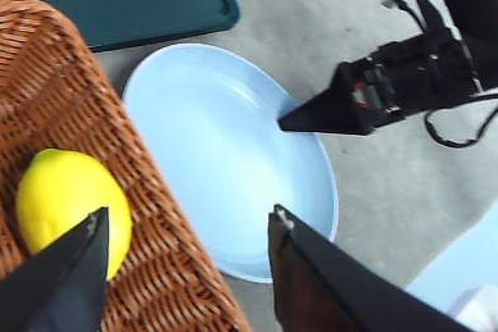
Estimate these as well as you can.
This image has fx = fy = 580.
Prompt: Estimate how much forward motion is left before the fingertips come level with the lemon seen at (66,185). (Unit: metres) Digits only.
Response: 0.161

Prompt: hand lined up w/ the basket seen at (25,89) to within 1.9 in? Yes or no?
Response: no

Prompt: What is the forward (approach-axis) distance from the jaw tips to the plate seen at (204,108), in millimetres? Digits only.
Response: 344

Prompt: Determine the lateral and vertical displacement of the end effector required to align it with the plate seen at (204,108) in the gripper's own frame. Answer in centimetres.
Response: 1.2 right, 9.9 down

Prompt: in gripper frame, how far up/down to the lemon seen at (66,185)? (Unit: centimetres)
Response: 7.5 down

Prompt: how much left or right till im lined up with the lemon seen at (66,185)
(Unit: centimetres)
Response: 6.6 left

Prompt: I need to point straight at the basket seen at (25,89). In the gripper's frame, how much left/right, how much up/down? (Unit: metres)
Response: 0.107 left, 0.048 down

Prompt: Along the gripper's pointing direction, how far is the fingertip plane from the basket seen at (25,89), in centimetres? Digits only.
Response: 24.2

